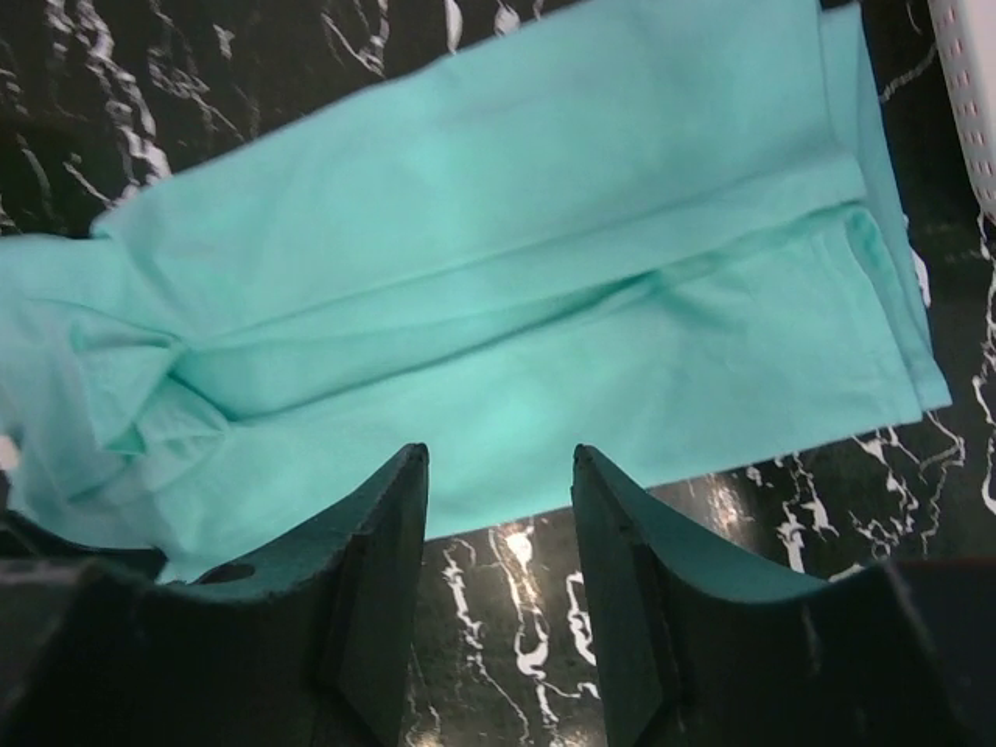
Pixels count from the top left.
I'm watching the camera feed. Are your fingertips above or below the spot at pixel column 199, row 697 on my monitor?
Above.
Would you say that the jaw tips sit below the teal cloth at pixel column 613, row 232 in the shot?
Yes.
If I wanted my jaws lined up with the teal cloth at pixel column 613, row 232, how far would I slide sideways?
Right by 5.5 cm.
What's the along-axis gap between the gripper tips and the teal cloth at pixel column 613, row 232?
15.9 cm.
